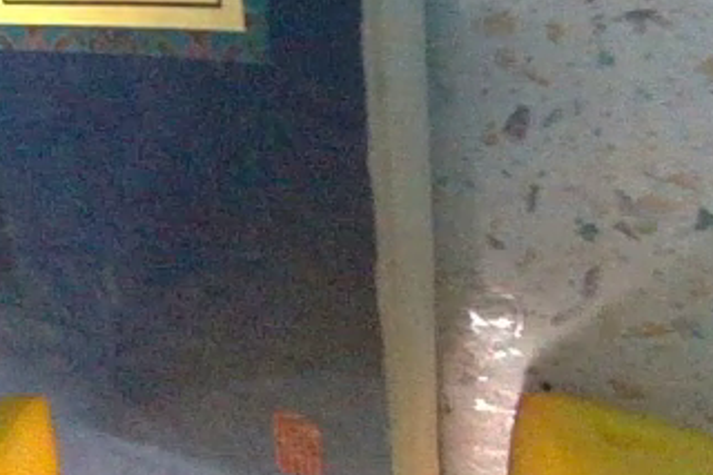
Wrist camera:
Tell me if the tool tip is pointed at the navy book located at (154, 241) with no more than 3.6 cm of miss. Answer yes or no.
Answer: yes
